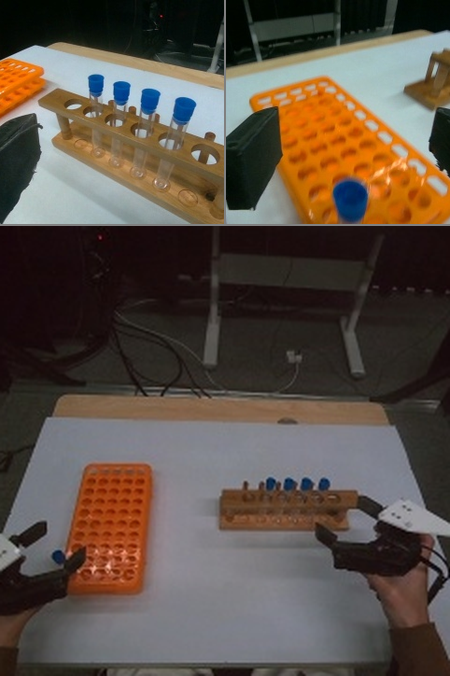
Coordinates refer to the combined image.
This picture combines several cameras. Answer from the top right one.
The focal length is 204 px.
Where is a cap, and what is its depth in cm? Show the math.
Position in the image: (350, 199)
Opposite edges: (333, 200), (368, 200)
Size in the image = 368 - 333 = 35 px
Physical size ≈ 1.5 cm
Distance from the camera = focal length · physical size / size in the image = 204 · 1.5 / 35 = 8.7 cm
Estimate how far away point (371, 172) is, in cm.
18.4
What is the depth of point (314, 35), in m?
2.338
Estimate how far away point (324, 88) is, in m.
0.296
